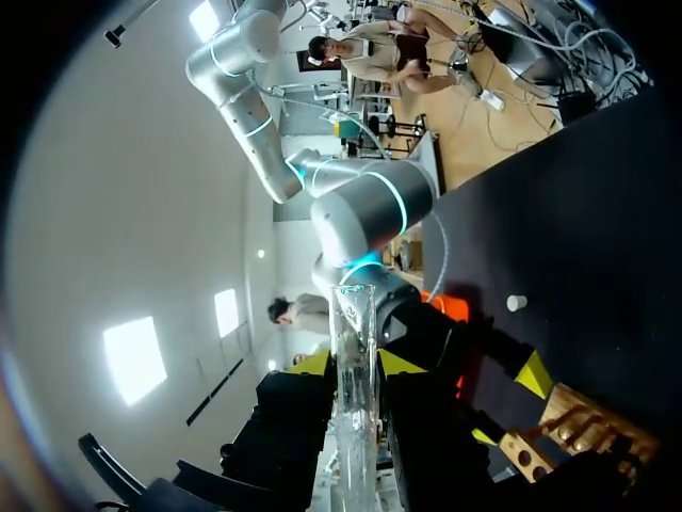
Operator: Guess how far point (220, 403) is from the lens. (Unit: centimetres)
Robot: 215.9
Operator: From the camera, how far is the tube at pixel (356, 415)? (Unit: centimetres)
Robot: 11.3
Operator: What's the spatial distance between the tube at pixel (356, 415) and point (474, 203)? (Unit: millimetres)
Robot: 405
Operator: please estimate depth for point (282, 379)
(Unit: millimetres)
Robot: 100
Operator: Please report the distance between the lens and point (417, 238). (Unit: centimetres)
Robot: 272.3
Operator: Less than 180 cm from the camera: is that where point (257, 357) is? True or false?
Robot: False
